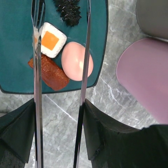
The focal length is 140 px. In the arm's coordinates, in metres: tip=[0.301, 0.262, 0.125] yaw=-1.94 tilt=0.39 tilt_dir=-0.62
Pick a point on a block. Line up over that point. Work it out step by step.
Block: at (52, 39)
Going straight down, the gripper lands at: (56, 70)
Gap right in the image ≈ -0.004 m
Gap up in the image ≈ 0.049 m
Image right, in the arm's axes = (cos(yaw), sin(yaw)) = (cos(-1.94), sin(-1.94)) = (-0.361, -0.933)
Image up, in the arm's axes = (-sin(yaw), cos(yaw)) = (0.933, -0.361)
Move = gap right × image right + gap up × image up = -0.004 × (-0.361, -0.933) + 0.049 × (0.933, -0.361) = (0.047, -0.014) m
New position = tip + move = (0.301, 0.262) + (0.047, -0.014) = (0.348, 0.248) m
Length of the move = √(0.047² + (-0.014)²) = 0.049 m
Lined up to begin with (within 0.02 m)? 0.049 ≥ 0.02, so no
